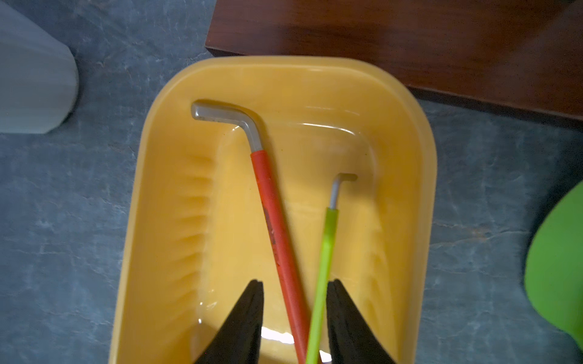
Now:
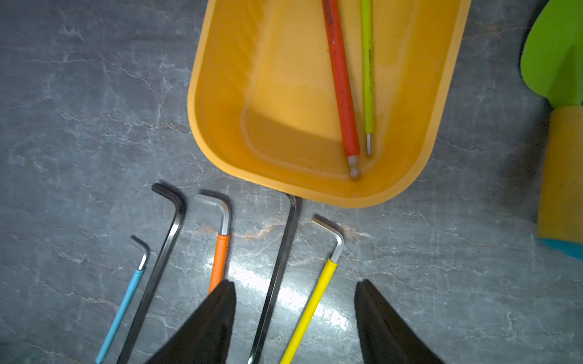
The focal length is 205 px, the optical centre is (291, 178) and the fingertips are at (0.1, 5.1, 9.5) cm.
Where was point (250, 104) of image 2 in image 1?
[202, 318]
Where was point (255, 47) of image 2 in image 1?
[200, 254]
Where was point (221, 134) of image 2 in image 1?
out of view
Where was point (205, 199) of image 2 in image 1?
out of view
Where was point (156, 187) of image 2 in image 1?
out of view
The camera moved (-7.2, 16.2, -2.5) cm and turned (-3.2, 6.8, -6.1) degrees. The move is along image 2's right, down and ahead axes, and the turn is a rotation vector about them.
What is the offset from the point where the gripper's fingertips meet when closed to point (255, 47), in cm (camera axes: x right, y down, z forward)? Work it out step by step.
Match in image 1: (200, 254)
Lens distortion: small
With the camera's turn undone = (200, 254) rotated by (3.2, -6.8, 6.1) degrees = (164, 234)
Shift in y = 234 − 47 = 187 px
Pixels from centre = 234 − 178 = 56 px
Depth = (focal length × move down − pixels from centre × move ahead) ÷ shift = (205 × 16.2 − 56 × (-2.5)) ÷ 187 = (3321 − (-140)) ÷ 187 = 3461 ÷ 187 = 18.5 cm
Right of the camera ≈ -3.2 cm
Down from the camera ≈ -11.1 cm
From the fingertips = (right, down, depth) − fingertips = (-3.2, -11.1, 18.5) − (0.1, 5.1, 9.5) = (-3.3, -16.2, 9.0) cm
If I closed now, would that point be between the fingertips? no
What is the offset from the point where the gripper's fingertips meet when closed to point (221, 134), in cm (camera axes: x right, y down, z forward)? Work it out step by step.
Match in image 1: out of view, so can't triangulate
Depth by eye ≈ 16.3 cm
Right of the camera ≈ -5.5 cm
Down from the camera ≈ -3.3 cm
From the fingertips = (right, down, depth) − fingertips = (-5.5, -3.3, 16.3) − (0.1, 5.1, 9.5) = (-5.6, -8.4, 6.8) cm
If I closed now, would that point be between the fingertips? no
